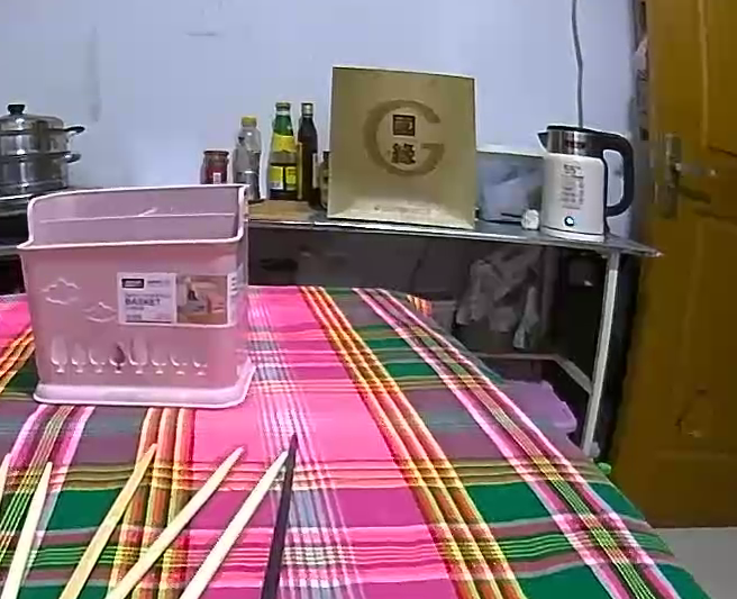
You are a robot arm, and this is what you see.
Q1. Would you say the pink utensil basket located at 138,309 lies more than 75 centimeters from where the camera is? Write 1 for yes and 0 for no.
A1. 0

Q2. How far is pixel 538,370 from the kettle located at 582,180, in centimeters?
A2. ~58 centimeters

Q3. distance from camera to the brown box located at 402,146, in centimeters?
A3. It's about 136 centimeters away.

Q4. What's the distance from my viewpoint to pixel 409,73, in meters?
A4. Approximately 1.33 meters.

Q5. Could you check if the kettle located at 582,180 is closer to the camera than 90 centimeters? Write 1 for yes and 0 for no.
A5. 0

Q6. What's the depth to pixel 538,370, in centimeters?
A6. The camera is 179 centimeters from pixel 538,370.

